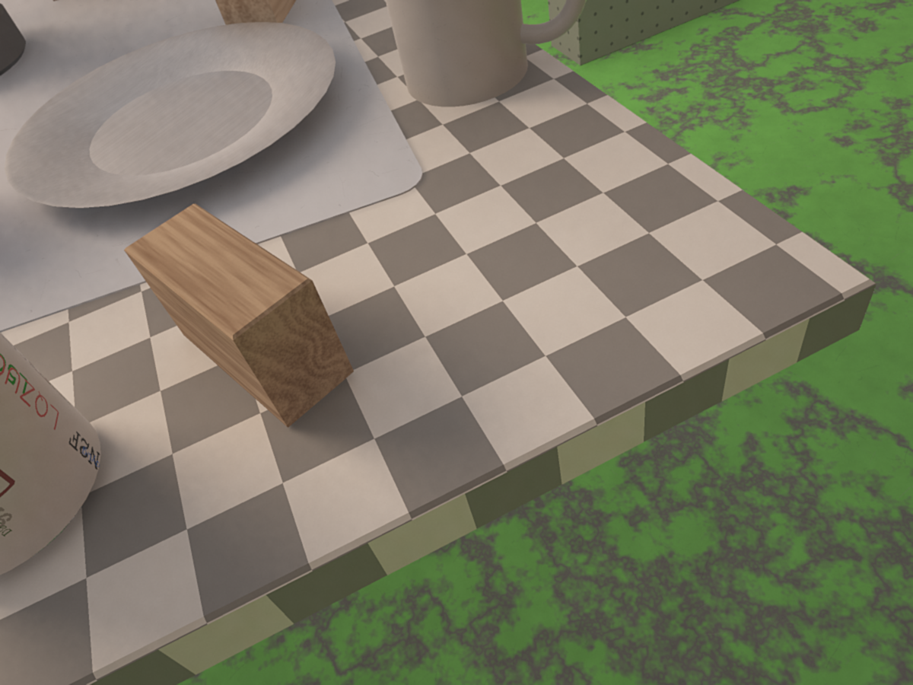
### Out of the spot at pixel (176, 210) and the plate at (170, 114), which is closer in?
Of the spot at pixel (176, 210) and the plate at (170, 114), the camera is closer to the spot at pixel (176, 210).

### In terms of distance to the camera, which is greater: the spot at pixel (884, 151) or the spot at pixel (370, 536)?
Comparing how far the spot at pixel (884, 151) and the spot at pixel (370, 536) are from the camera, the farther is the spot at pixel (884, 151).

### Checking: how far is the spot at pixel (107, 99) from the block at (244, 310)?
The segment joining the spot at pixel (107, 99) and the block at (244, 310) has a length of 31.3 cm.

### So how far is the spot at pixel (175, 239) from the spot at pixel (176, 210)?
The estimated distance from the spot at pixel (176, 210) to the spot at pixel (175, 239) is 11.7 cm.

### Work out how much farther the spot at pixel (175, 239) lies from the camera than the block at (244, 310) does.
The distance from the camera to the spot at pixel (175, 239) exceeds that to the block at (244, 310) by 3.4 cm.

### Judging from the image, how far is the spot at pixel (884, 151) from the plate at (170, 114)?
The distance separating the spot at pixel (884, 151) and the plate at (170, 114) is roughly 131.9 cm.

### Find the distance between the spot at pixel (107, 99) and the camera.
The spot at pixel (107, 99) has a depth from the camera of 44.9 cm.

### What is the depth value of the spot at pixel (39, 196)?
Along the camera's viewing axis, the spot at pixel (39, 196) is 36.6 cm out.

